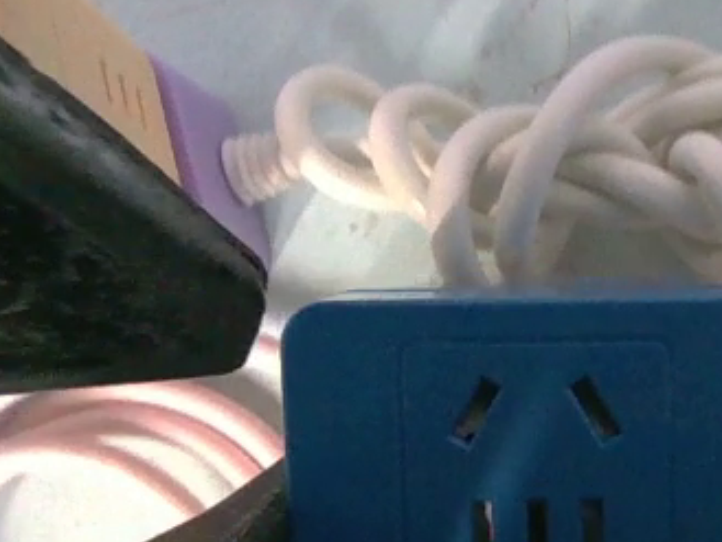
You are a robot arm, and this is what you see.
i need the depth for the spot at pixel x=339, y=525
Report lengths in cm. About 10.9 cm
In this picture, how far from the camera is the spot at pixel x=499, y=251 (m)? About 0.169 m
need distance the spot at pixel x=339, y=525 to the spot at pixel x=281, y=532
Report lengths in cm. About 0.7 cm
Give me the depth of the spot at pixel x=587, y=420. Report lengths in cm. About 10.3 cm
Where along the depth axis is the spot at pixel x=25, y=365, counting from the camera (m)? About 0.087 m
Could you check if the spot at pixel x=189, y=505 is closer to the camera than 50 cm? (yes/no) Yes
